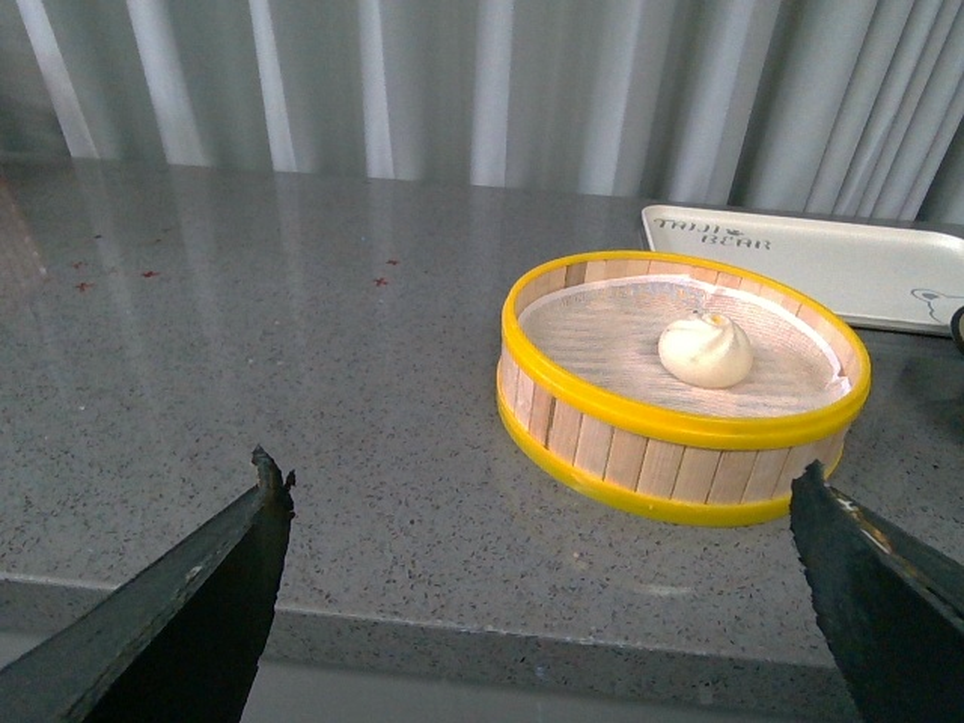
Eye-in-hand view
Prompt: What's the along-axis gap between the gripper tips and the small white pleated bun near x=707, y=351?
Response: 0.248 m

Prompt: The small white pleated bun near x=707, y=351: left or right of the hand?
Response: right

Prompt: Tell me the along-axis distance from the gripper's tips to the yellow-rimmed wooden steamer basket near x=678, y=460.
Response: 0.160 m

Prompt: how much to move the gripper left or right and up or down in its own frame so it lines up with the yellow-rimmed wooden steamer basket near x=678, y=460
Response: 0.090 m to the right, then 0.119 m down

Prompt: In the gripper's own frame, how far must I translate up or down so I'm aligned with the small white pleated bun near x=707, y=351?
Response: 0.105 m down

